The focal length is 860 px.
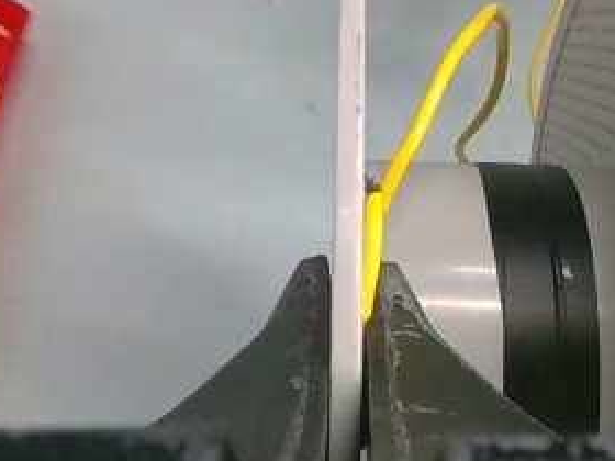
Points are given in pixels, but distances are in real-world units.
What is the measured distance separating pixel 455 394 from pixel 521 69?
341 millimetres

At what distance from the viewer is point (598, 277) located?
15.5 cm

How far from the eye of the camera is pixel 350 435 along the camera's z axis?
0.09 metres

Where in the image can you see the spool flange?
[352, 38]

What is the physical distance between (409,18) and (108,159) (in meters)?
0.16

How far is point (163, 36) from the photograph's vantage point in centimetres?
42.9

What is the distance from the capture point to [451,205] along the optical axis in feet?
0.54

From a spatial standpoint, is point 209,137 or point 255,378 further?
point 209,137

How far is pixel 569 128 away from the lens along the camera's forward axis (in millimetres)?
214

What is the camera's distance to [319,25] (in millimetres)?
420

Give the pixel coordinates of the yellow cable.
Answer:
[422,115]

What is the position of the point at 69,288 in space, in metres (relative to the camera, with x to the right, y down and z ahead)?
(-0.110, 0.026, 0.409)

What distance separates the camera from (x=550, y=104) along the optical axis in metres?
0.23

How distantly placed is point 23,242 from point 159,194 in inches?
2.68

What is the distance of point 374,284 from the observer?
0.13 meters

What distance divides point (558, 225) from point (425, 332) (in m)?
0.06

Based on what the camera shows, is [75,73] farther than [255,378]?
Yes

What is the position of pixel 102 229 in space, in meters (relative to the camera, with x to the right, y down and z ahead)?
(-0.096, -0.001, 0.413)

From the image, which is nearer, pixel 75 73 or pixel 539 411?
pixel 539 411
